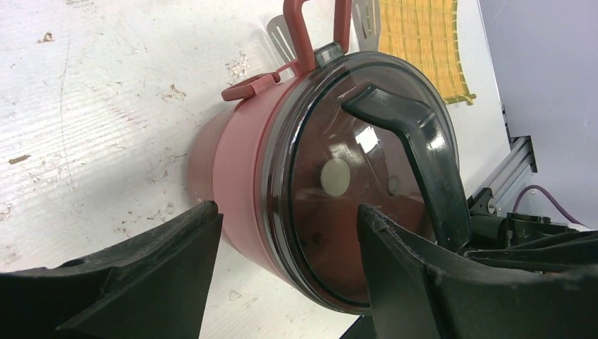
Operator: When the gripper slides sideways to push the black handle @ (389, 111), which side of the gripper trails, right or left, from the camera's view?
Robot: left
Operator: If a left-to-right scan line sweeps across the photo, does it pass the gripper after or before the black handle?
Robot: before
